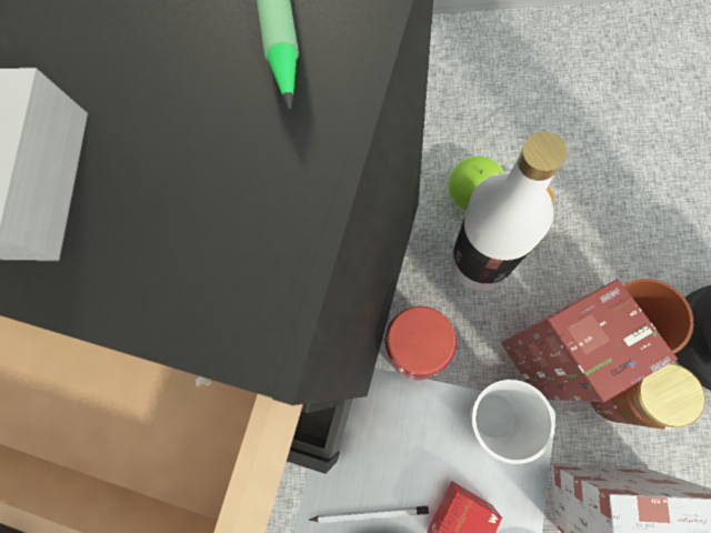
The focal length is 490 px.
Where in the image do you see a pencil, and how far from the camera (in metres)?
(371, 514), 0.563 metres

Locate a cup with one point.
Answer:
(512,421)

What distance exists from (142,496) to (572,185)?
0.595 metres

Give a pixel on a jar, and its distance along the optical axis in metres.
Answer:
(658, 400), 0.453 metres

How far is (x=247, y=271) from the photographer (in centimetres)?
21.8

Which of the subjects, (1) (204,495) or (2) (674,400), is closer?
(1) (204,495)

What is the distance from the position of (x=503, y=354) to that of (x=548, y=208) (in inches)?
9.34

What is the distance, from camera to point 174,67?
248 mm

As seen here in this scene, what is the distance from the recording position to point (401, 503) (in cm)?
57.1

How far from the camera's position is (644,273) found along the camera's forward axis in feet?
1.998

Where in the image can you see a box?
(590,348)

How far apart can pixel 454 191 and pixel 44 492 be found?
501 mm

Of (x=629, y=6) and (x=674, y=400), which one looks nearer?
(x=674, y=400)

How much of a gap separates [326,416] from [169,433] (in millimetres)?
311

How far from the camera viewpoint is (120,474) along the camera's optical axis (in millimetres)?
298

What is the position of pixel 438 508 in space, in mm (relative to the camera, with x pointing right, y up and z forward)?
(95, -278, 565)

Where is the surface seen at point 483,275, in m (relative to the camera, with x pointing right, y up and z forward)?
(0.144, -0.011, 0.550)

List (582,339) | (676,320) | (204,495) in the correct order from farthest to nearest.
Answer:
1. (676,320)
2. (582,339)
3. (204,495)

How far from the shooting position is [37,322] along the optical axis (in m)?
0.221

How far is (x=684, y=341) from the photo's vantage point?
1.585 feet

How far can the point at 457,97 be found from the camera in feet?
2.277
